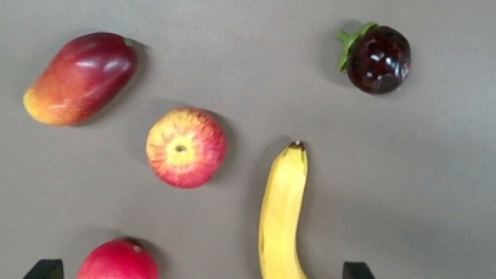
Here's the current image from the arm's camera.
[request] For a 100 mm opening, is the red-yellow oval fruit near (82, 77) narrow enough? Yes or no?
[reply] Yes
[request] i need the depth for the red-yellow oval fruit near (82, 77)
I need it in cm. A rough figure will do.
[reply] 43 cm
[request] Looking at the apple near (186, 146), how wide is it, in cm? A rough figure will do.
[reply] 7 cm
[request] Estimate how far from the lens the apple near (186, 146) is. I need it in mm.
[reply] 422 mm
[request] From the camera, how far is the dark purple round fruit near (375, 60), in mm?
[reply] 413 mm
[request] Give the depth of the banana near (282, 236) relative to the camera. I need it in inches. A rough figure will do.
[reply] 17 in
